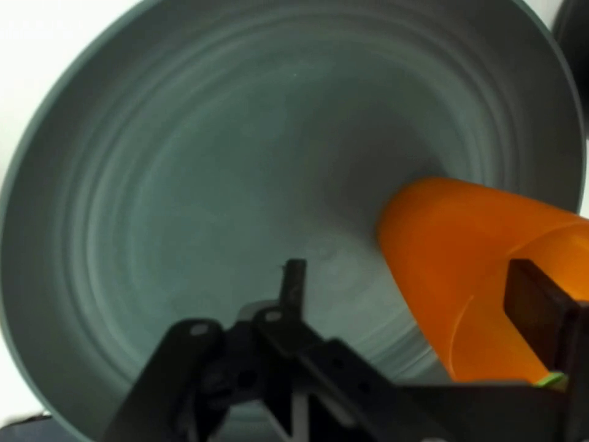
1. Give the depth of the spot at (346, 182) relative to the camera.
211 mm
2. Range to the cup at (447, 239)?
172 mm
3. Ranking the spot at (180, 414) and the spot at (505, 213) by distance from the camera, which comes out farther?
The spot at (505, 213)
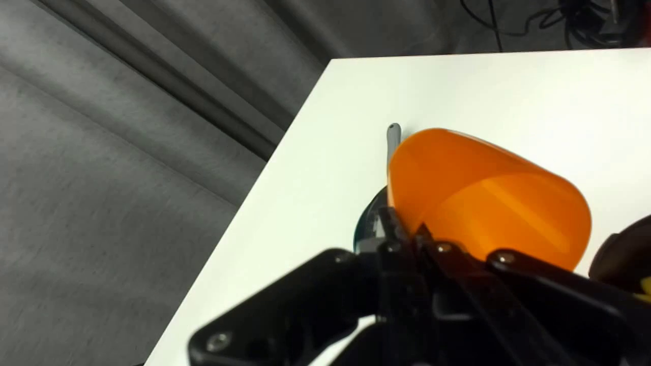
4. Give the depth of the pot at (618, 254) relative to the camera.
240 mm
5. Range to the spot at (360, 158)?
529 mm
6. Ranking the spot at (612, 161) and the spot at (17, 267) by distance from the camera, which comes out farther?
The spot at (17, 267)
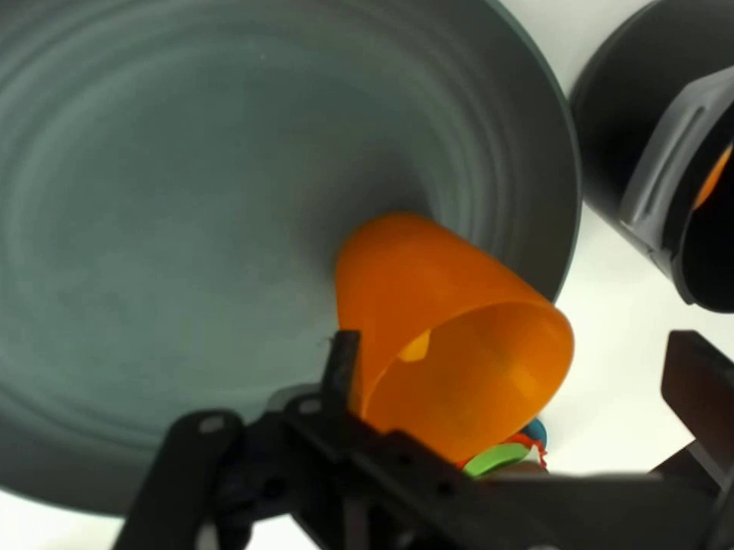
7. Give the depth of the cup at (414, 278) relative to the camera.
185 mm
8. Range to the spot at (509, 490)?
90 mm
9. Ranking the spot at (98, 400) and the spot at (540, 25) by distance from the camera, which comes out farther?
The spot at (98, 400)
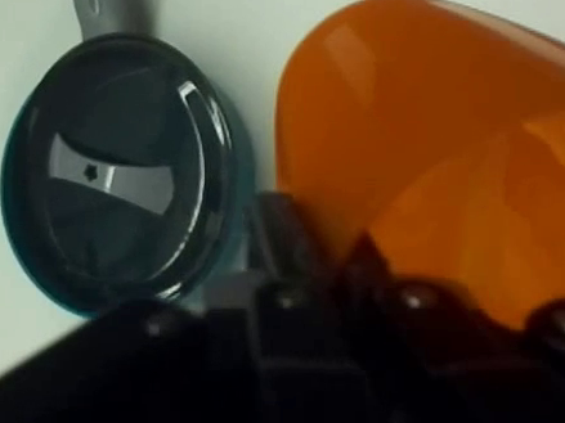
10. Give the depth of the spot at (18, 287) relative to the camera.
431 mm
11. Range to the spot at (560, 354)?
125 mm
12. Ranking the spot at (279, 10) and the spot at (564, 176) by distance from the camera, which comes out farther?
The spot at (279, 10)
